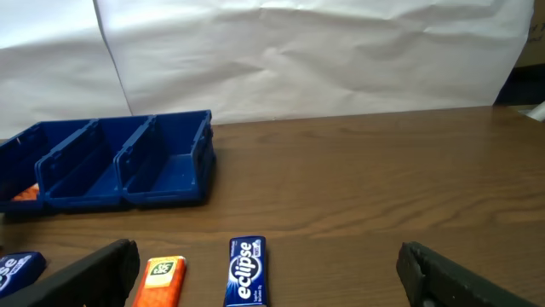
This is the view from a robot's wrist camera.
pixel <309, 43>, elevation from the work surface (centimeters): 16
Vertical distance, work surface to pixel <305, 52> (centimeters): 14
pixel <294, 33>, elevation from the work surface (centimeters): 18
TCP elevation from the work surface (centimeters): 17
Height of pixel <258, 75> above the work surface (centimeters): 10
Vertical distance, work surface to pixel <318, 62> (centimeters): 12
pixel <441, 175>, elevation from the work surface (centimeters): 0
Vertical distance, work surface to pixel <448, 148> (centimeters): 0
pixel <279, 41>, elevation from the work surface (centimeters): 17
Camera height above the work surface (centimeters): 25
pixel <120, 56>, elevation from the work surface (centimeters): 16
